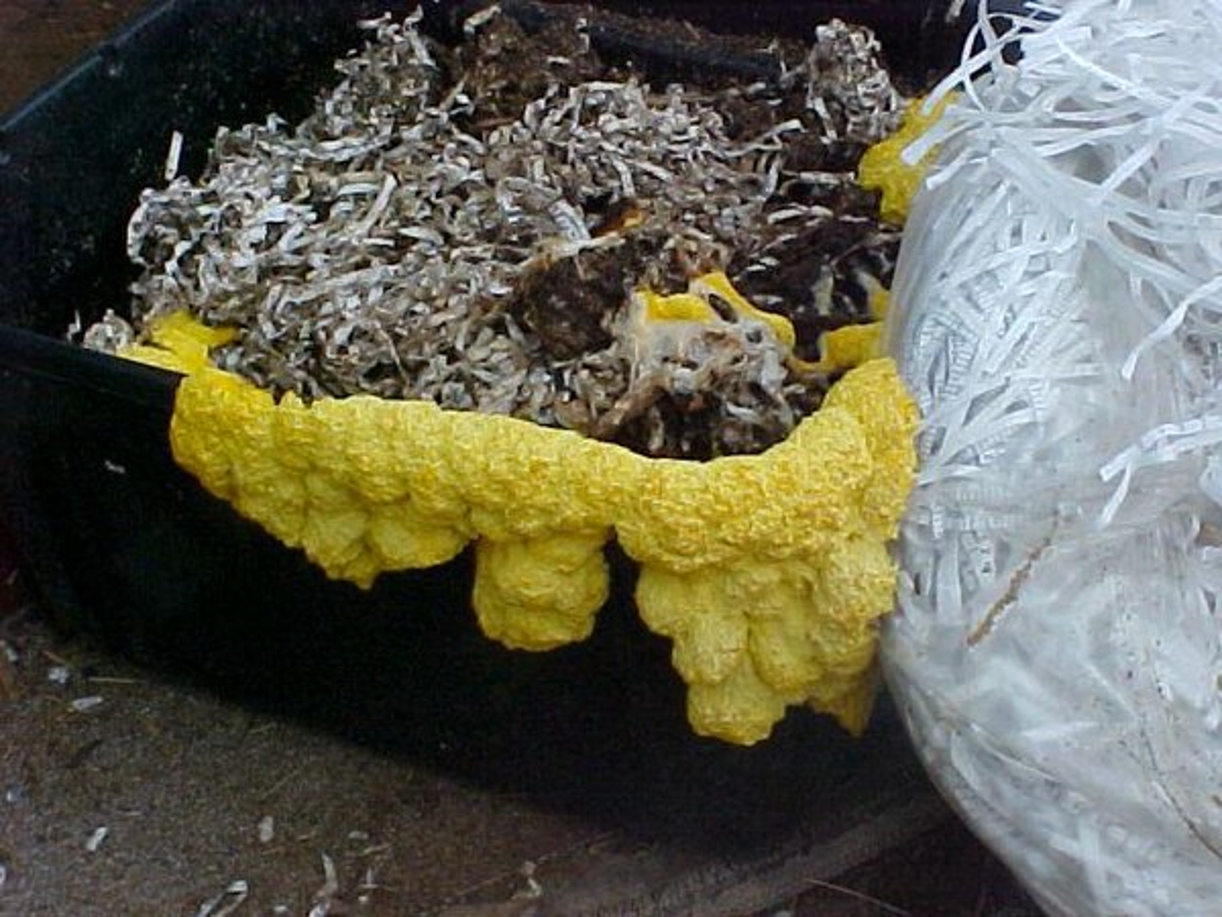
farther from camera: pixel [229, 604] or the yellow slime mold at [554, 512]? pixel [229, 604]
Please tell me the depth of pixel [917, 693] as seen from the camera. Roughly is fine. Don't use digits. one hundred eight centimetres
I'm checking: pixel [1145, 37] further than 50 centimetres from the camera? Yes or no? yes
